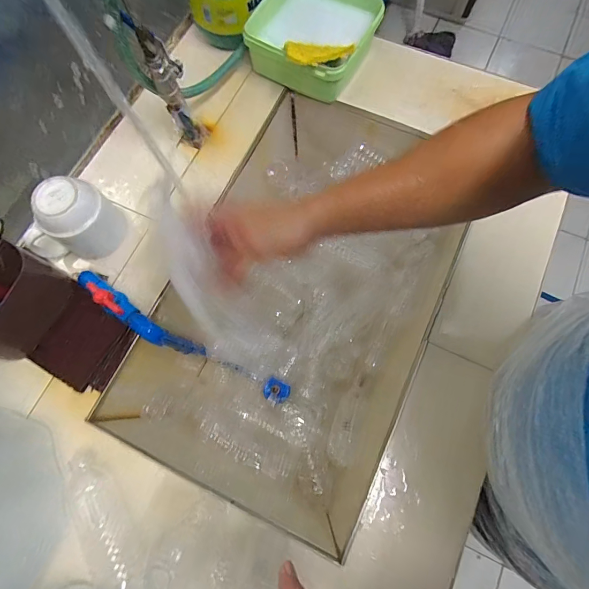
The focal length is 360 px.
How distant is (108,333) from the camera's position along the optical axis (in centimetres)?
55.1

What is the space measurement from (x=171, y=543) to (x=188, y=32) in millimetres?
876

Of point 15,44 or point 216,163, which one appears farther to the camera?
point 216,163

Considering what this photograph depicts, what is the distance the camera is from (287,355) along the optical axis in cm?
74.5

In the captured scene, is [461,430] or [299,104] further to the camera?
[299,104]

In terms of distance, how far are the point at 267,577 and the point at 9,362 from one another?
0.47m

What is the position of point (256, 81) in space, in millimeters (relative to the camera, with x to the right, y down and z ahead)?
(-73, -408, 682)

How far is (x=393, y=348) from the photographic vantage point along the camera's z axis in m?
0.70

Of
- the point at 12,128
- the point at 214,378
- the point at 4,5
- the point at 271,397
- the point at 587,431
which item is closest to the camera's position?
the point at 587,431

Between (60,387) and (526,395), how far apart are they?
588 mm

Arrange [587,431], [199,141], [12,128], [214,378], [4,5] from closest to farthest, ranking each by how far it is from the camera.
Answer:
[587,431]
[4,5]
[12,128]
[199,141]
[214,378]

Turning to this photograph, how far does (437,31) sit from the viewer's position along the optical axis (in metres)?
2.06

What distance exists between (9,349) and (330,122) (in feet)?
2.25

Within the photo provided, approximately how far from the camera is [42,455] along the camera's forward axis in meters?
0.47

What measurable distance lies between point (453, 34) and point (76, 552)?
2.87 meters

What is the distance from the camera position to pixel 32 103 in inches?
20.04

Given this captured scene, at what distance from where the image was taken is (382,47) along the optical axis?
0.69 metres

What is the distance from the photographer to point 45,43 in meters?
0.50

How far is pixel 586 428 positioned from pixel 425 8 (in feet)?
8.93

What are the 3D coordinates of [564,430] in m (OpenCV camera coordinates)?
(0.202, 0.101, 0.267)

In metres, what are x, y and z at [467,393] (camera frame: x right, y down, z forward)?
(0.252, 0.145, 0.520)

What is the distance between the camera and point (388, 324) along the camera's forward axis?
687mm
